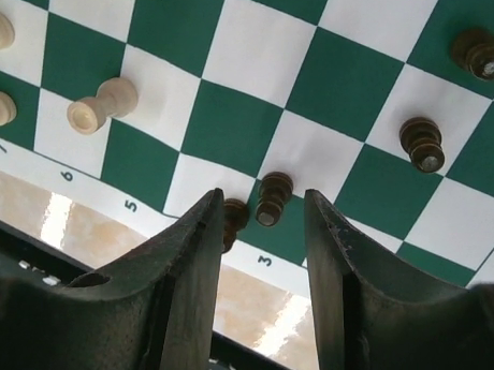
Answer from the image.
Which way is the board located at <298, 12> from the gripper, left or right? Confirmed: right.
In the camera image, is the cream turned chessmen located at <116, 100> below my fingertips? No.
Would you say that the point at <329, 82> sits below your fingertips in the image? No.
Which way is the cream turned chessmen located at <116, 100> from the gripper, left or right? Confirmed: left.
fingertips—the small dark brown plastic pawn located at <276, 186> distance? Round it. About 4 cm.
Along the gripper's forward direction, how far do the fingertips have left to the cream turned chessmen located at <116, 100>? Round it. Looks like 5 cm.
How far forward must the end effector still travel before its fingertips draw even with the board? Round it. 6 cm along the approach axis.
